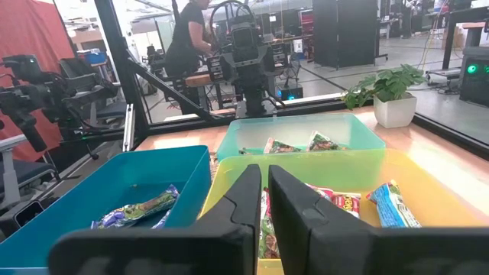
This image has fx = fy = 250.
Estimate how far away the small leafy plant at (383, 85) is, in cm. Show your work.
True span ≈ 6.3 cm
Endpoints: (379, 73), (388, 100)
Apparent span = sqrt((388 - 379)^2 + (100 - 73)^2) = 28 px
Depth = focal length * true span / apparent span = 250 * 6.3 / 28 = 56.2 cm
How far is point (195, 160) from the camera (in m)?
0.444
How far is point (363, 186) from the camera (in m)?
0.359
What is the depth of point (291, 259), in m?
0.074
